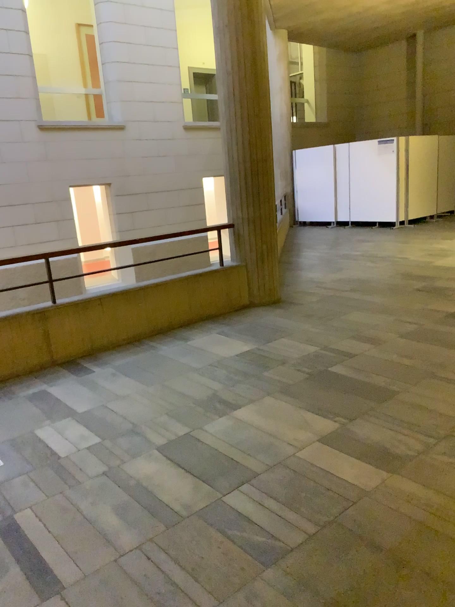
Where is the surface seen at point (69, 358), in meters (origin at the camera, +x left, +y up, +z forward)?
(1.35, -0.52, 4.31)

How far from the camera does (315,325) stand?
472 cm

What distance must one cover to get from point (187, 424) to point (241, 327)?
75.7 inches

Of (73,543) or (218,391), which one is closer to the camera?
(73,543)

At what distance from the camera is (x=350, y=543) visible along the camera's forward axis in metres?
1.95

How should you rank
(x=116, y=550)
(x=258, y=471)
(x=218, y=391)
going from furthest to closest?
(x=218, y=391)
(x=258, y=471)
(x=116, y=550)

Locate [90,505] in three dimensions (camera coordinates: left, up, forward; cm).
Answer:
(62, -95, 231)

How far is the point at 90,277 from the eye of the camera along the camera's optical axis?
451 cm

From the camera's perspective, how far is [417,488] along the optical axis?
2.25 meters

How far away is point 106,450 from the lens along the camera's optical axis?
2.77 metres

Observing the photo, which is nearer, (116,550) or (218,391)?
(116,550)

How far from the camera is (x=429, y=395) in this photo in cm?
310

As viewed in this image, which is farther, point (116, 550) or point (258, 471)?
point (258, 471)

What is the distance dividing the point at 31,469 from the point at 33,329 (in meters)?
1.67

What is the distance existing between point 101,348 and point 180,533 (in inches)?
104

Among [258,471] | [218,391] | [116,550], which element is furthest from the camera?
[218,391]

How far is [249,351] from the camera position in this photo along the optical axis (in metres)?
4.19

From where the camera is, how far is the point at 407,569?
1809 mm

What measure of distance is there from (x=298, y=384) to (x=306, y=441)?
2.50 ft

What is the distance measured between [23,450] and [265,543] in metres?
1.56

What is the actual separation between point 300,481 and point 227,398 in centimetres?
105

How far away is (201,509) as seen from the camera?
7.25 ft

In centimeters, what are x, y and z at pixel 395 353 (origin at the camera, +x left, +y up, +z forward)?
(-129, -43, 386)
